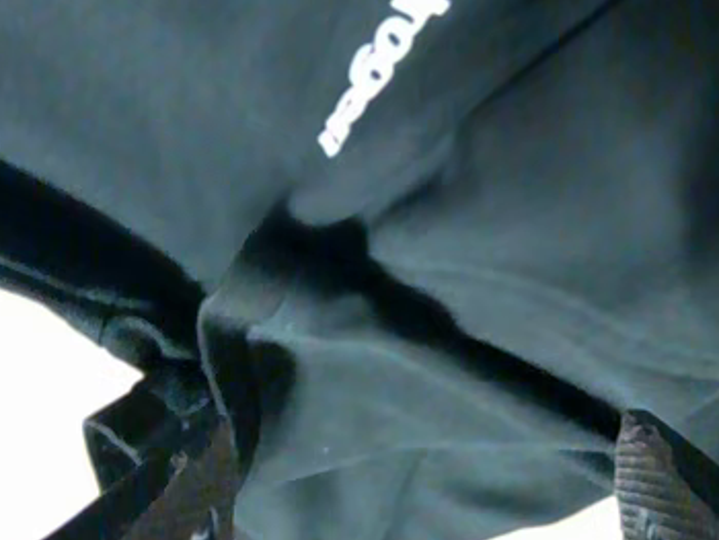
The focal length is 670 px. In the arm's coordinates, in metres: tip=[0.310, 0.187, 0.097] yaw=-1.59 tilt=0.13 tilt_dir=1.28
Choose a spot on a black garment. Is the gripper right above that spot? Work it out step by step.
Black garment: at (498, 257)
Where the gripper would land: (460, 249)
Gap right in the picture ≈ 0.010 m
Gap up in the picture ≈ -0.002 m
Picture right, in the arm's axes = (cos(yaw), sin(yaw)) = (cos(-1.59), sin(-1.59)) = (-0.019, -1.000)
Picture up, in the arm's axes = (-sin(yaw), cos(yaw)) = (1.000, -0.019)
Move = gap right × picture right + gap up × picture up = 0.010 × (-0.019, -1.000) + (-0.002) × (1.000, -0.019) = (-0.002, -0.010) m
Target = tip + move = (0.310, 0.187) + (-0.002, -0.010) = (0.308, 0.177) m
Distance to move = √((-0.002)² + (-0.010)²) = 0.010 m
Lined up (within 0.02 m)? 0.010 < 0.02, so yes
